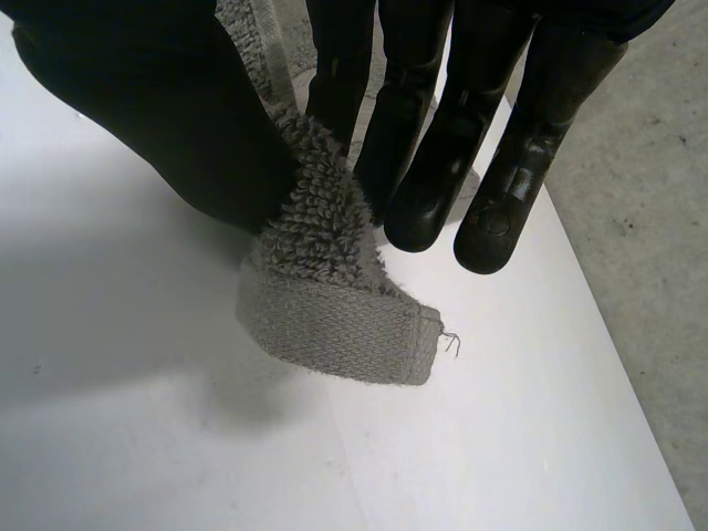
Pixel <479, 489> lies at roughly 23.9cm from the camera.
Of the two, pixel <562, 436> and pixel <634, 219>, the one nearest the camera is pixel <562, 436>.
Seen from the camera, pixel <529, 481> lies at a depth of 27.9cm.
From pixel <529, 481> to pixel <604, 228> it is 43.7cm.
In this photo, of pixel <604, 228> and pixel <388, 426>, the one closer to the camera is pixel <388, 426>.
From the lens, pixel <69, 460> is about 11.6cm away.
